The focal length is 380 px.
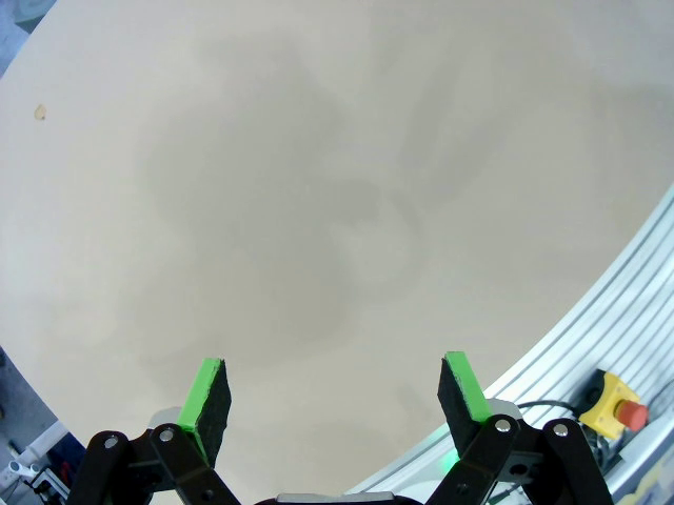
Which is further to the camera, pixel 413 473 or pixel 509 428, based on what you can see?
pixel 413 473

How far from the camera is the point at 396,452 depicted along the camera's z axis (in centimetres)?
32.6

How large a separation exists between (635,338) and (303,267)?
51.2 centimetres

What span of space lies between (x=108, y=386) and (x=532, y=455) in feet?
1.245

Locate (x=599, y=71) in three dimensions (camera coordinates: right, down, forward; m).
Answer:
(0.248, -0.176, 0.266)

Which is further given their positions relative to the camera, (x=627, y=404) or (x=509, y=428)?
(x=627, y=404)

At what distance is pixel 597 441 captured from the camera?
44.2 centimetres

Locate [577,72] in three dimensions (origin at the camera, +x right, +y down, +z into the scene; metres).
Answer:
(0.219, -0.169, 0.268)

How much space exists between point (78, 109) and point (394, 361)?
0.372 meters

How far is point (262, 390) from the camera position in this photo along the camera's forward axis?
1.048 feet

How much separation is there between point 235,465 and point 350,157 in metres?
0.309

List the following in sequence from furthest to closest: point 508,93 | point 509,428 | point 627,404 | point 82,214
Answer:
point 627,404, point 82,214, point 508,93, point 509,428

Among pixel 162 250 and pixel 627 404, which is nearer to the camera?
pixel 162 250

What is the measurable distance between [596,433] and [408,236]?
0.463m

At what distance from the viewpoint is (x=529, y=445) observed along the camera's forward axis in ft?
0.299

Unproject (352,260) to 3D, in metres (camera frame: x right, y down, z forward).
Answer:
(0.013, 0.001, 0.300)

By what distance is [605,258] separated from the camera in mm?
292

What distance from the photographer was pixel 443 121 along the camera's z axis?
281mm

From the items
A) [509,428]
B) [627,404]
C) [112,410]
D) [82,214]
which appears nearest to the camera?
[509,428]

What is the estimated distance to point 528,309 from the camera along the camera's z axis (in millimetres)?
302

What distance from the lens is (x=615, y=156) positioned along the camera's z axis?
27.8 centimetres

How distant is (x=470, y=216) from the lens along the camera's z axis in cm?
29.2

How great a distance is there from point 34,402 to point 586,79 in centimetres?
188.0
